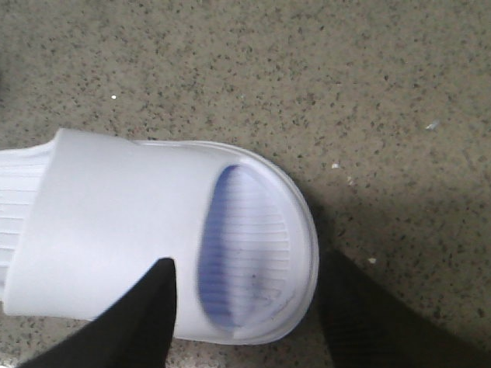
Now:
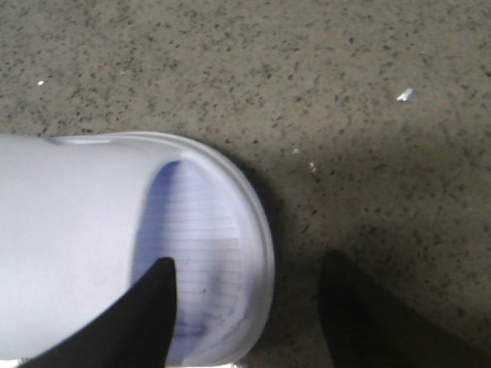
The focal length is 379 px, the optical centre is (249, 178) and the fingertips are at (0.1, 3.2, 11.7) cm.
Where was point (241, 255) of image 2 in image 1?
[289, 246]
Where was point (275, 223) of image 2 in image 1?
[317, 224]
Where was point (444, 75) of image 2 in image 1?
[467, 111]
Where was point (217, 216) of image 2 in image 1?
[269, 213]
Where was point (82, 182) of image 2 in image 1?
[159, 175]
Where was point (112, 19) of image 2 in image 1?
[179, 49]
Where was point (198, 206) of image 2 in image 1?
[253, 205]
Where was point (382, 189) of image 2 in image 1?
[412, 203]
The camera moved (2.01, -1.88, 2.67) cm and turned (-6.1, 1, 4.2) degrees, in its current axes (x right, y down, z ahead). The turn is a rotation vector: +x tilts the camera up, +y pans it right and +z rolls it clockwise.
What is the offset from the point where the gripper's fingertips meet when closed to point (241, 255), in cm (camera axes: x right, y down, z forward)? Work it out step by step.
Same point in image 1: (289, 246)
Lens distortion: small
With the camera's turn undone = (289, 246) rotated by (6.1, -1, -4.2) degrees = (285, 202)
Shift in y = 202 - 255 = -53 px
Pixels from centre = 202 - 178 = 24 px
Depth = (focal length · move down - pixels from centre · move ahead) / shift = (379 · (-1.88) - 24 · 2.67) / (-53) = (-712.52 - 64.08) / (-53) = -776.6 / (-53) = 14.7 cm
Right of the camera = (x - centre x) · depth / focal length = (241 - 249) · 14.7 / 379 = -0.3 cm
Down from the camera = (y - centre y) · depth / focal length = (255 - 178) · 14.7 / 379 = 3.0 cm
From the fingertips = (right, down, depth) - fingertips = (-0.3, 3.0, 14.7) - (0.1, 3.2, 11.7) = (-0.4, -0.2, 3.0) cm
Between the fingers? no
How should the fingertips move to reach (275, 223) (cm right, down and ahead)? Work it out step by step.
Same point in image 1: (317, 224)
Lens distortion: small
With the camera's turn undone = (317, 224) rotated by (6.1, -1, -4.2) degrees = (311, 179)
Shift in y = 179 - 223 = -44 px
Pixels from centre = 179 - 178 = 1 px
Depth = (focal length · move down - pixels from centre · move ahead) / shift = (379 · (-1.88) - 1 · 2.67) / (-44) = (-712.52 - 2.67) / (-44) = -715.19 / (-44) = 16.3 cm
Right of the camera = (x - centre x) · depth / focal length = (275 - 249) · 16.3 / 379 = 1.1 cm
Down from the camera = (y - centre y) · depth / focal length = (223 - 178) · 16.3 / 379 = 1.9 cm
From the fingertips = (right, down, depth) - fingertips = (1.1, 1.9, 16.3) - (0.1, 3.2, 11.7) = (1.0, -1.3, 4.6) cm
Between the fingers? no
